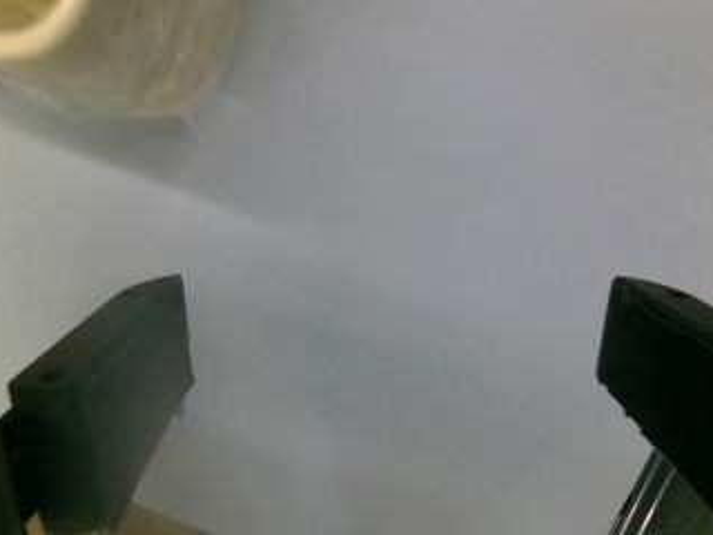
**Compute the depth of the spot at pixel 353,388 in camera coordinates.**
approximately 32.0cm

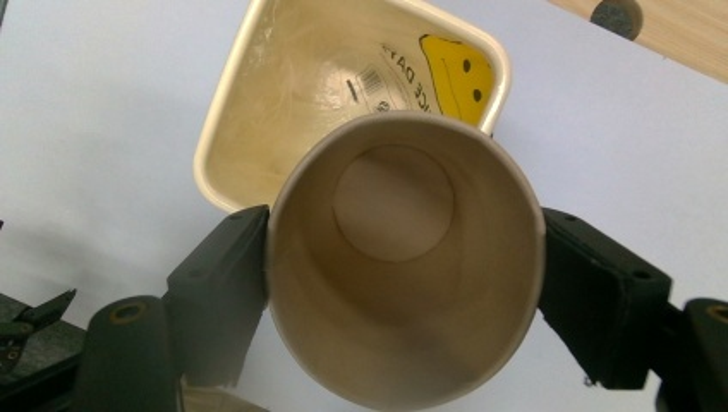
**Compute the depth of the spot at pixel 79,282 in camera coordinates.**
approximately 40.1cm

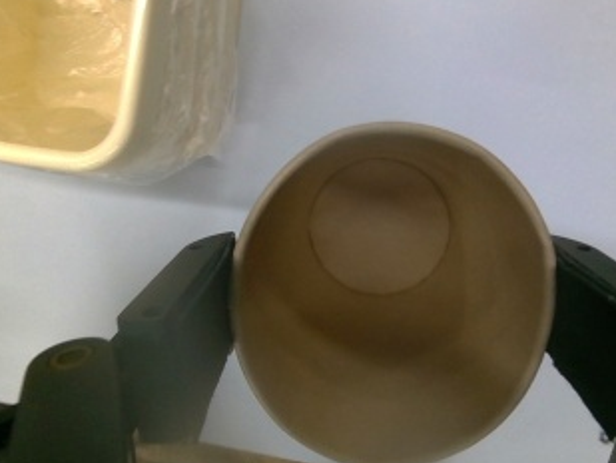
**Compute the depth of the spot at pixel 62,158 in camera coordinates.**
approximately 20.1cm

